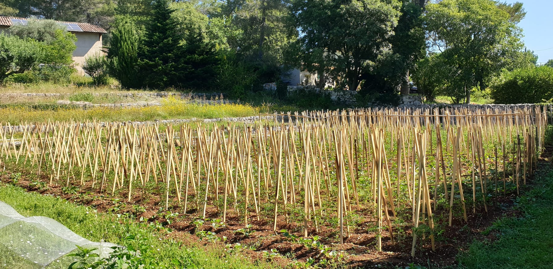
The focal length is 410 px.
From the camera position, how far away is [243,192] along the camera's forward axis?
5.60 meters

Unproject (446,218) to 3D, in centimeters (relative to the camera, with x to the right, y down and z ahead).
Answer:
(189, 93, 463)

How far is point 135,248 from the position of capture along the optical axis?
372cm

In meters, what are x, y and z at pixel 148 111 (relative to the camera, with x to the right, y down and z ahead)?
(-4.40, -0.79, 14.14)

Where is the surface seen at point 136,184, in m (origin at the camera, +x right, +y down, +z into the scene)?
(-2.09, 0.75, 6.12)

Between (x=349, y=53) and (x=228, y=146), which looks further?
(x=349, y=53)

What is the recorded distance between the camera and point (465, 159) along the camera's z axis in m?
7.67

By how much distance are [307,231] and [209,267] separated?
118 cm

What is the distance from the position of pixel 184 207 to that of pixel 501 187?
4250mm

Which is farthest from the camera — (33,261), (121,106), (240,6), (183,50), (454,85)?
(240,6)

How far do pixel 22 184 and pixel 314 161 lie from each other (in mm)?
4972

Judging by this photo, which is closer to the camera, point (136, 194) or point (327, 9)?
point (136, 194)

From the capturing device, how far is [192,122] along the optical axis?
12436mm

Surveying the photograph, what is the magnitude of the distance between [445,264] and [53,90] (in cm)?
1782

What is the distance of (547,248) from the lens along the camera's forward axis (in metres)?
3.78

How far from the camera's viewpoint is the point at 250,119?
14.3 m

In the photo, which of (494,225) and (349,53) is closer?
(494,225)

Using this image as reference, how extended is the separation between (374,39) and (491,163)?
13.1 meters

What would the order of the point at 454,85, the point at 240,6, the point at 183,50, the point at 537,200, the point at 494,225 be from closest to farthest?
the point at 494,225 → the point at 537,200 → the point at 454,85 → the point at 183,50 → the point at 240,6

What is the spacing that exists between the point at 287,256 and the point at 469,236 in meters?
1.84

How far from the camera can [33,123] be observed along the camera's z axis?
11025 mm

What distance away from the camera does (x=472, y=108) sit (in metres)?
14.5

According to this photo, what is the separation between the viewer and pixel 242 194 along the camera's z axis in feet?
18.4
